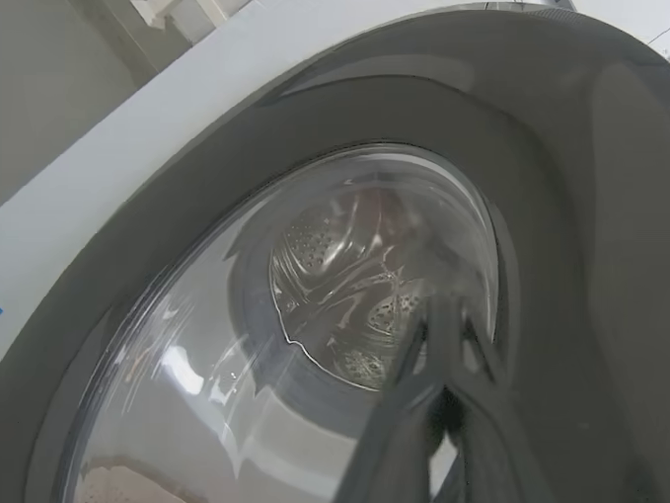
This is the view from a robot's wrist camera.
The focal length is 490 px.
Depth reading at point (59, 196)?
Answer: 48.9 cm
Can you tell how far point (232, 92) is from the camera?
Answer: 41.9 cm
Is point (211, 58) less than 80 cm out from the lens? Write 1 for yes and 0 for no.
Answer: 1
